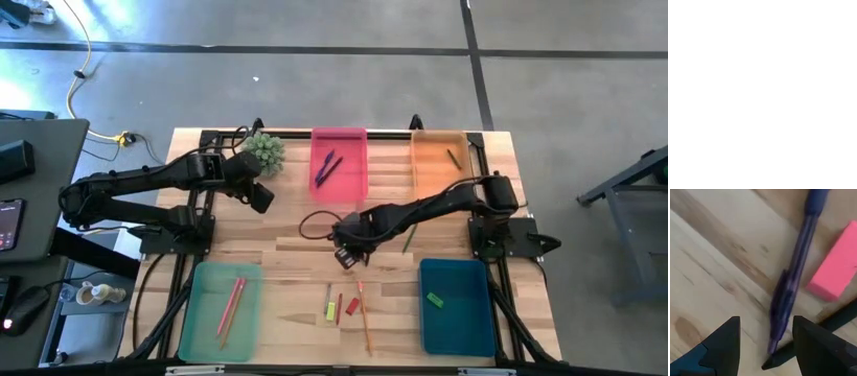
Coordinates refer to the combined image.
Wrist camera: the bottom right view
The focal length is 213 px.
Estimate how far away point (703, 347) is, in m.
0.071
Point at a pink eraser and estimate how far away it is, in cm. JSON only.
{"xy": [844, 259], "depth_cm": 13.1}
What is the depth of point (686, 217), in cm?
14.1
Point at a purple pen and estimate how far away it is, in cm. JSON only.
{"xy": [796, 263], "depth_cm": 13.6}
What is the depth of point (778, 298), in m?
0.143
